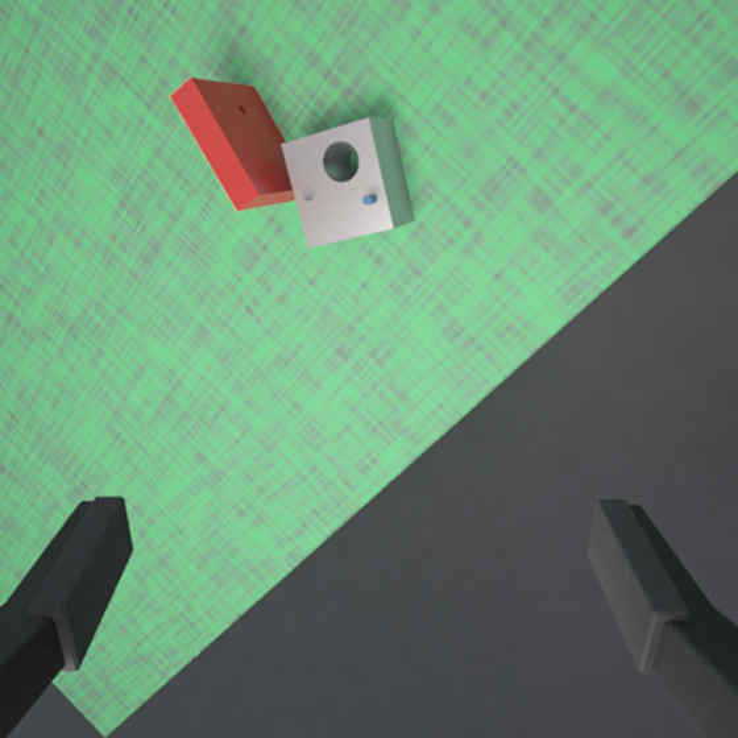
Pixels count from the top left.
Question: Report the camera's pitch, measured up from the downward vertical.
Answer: ~28 deg

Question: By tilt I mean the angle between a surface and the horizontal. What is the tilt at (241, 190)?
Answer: ~0 deg

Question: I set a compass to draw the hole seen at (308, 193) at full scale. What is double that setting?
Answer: ~10 millimeters

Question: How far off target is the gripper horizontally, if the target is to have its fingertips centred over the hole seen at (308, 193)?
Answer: ~170 millimeters

